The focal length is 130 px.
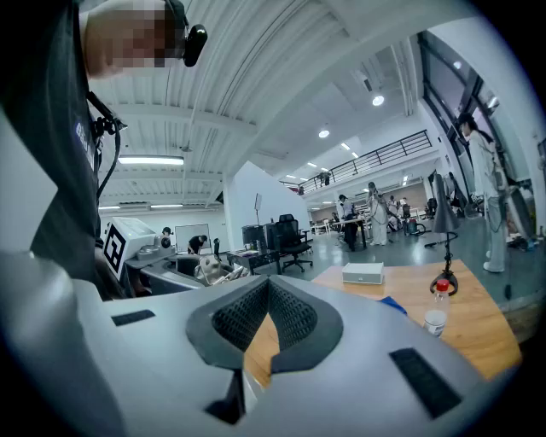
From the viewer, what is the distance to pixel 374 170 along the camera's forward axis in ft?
14.201

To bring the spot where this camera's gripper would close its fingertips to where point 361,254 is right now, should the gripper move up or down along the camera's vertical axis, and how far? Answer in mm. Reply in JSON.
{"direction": "down", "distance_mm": 775}

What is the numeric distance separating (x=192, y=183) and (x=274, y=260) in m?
3.443

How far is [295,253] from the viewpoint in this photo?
7.983ft

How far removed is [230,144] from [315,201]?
439.1 centimetres

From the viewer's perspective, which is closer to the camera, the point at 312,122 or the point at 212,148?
the point at 212,148

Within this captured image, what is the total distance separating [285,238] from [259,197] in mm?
1177

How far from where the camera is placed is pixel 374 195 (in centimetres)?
258.6

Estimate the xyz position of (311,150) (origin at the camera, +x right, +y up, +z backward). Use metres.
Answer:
(1.512, 2.482, -4.534)

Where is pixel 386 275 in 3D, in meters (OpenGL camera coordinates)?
(0.720, -0.381, -0.616)

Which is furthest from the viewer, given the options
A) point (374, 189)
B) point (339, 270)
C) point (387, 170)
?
point (387, 170)

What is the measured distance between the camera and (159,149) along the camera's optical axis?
182.5 centimetres

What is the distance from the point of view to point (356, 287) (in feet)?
2.037

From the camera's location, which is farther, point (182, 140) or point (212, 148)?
point (212, 148)

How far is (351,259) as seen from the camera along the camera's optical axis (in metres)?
2.257

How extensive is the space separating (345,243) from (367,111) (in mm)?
4834

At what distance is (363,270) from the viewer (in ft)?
2.210

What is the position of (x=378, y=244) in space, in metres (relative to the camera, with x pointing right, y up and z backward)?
(2.630, -0.728, -2.633)

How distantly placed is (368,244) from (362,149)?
4273 millimetres

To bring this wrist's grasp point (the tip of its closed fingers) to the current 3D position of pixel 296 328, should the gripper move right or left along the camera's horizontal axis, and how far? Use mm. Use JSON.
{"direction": "right", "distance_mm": 22}

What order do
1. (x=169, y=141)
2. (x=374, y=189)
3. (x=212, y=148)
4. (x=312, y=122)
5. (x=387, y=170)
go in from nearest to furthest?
1. (x=169, y=141)
2. (x=212, y=148)
3. (x=374, y=189)
4. (x=312, y=122)
5. (x=387, y=170)

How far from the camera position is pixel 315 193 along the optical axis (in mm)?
5486

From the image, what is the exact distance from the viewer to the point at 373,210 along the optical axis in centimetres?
264.9

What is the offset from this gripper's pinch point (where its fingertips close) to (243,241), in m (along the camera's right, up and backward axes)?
(-0.735, -0.613, -3.126)

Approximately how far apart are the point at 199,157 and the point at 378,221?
14.306ft

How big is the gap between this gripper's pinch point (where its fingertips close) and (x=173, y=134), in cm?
264.8

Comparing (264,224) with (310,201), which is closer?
(264,224)
